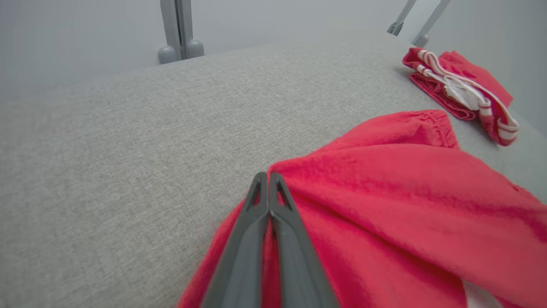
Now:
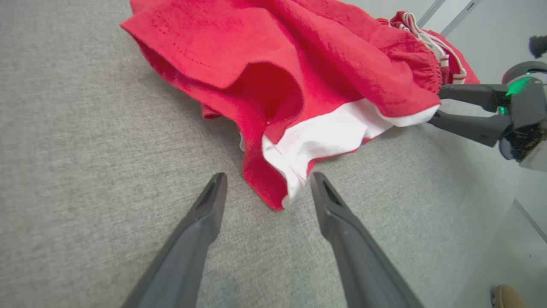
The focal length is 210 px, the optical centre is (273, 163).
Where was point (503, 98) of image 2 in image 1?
out of view
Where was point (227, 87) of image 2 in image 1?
moved
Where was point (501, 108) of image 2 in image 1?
out of view
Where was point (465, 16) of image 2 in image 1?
out of view
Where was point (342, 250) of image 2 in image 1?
on the gripper
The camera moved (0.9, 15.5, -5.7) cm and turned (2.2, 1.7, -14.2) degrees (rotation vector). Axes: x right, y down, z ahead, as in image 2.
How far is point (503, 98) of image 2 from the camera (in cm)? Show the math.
Same point in image 1: out of view, so can't triangulate
Depth ≈ 19.1 cm
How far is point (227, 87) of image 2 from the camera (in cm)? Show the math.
Same point in image 1: it moved, so can't triangulate
Depth ≈ 10.3 cm
